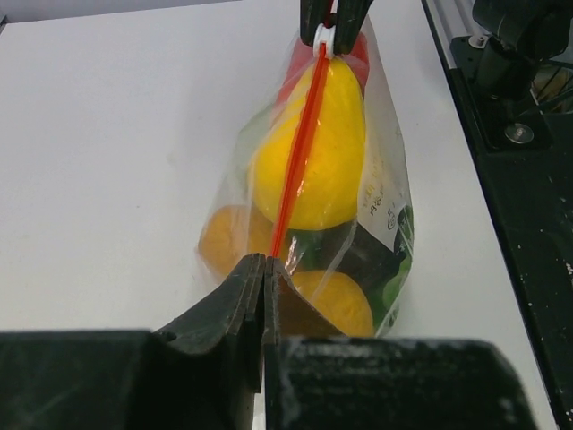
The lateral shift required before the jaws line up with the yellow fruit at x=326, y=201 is 3 cm to the right.
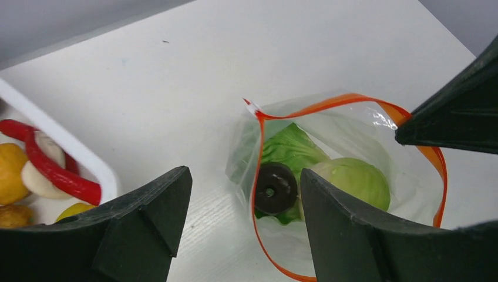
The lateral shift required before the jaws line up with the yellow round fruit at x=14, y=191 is 31 cm to the left.
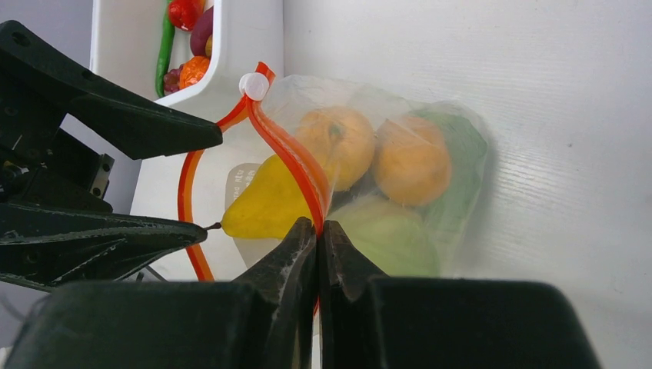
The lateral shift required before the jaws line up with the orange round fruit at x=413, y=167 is 8 cm to the right.
